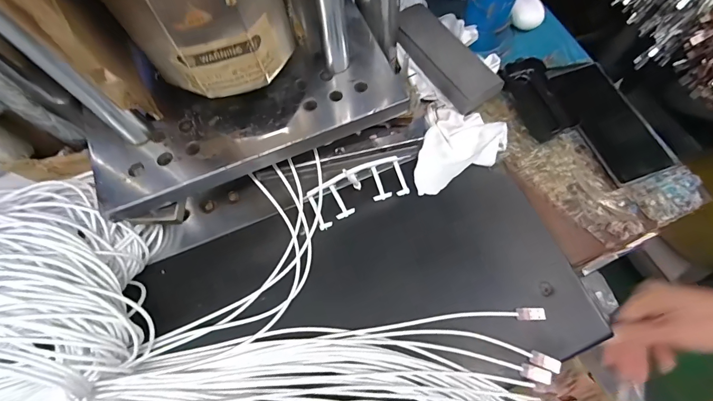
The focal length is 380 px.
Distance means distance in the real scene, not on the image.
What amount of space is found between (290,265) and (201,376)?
133 millimetres

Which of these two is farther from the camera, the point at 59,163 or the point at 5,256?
the point at 59,163

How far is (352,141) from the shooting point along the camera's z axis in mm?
471

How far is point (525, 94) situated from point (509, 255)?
21.0 cm

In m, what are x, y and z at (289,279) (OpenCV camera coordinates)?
(-0.071, 0.083, 0.407)

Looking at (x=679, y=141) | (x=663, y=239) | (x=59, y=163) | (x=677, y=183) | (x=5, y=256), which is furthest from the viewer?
(x=679, y=141)

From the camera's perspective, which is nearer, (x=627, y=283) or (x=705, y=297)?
(x=705, y=297)

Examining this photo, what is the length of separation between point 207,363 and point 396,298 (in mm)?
198

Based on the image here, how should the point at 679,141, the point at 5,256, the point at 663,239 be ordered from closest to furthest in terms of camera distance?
the point at 5,256, the point at 663,239, the point at 679,141

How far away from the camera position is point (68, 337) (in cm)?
31.9

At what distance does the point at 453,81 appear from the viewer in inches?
16.98

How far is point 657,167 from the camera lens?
42.9cm

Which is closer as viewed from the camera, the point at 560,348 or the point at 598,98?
the point at 560,348

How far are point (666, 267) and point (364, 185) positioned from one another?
1.087 m

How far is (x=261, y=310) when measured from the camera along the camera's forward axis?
39.8 cm

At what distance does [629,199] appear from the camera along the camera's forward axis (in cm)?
42.7

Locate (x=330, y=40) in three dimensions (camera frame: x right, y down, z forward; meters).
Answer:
(-0.022, -0.138, 0.322)

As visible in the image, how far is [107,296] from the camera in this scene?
0.345 m

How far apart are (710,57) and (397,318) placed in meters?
0.597

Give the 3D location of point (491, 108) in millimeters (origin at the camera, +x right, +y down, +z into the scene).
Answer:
(171, -116, 473)

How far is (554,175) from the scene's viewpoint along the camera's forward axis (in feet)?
1.445

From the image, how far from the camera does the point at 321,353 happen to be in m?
0.381

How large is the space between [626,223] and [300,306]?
36.6 centimetres
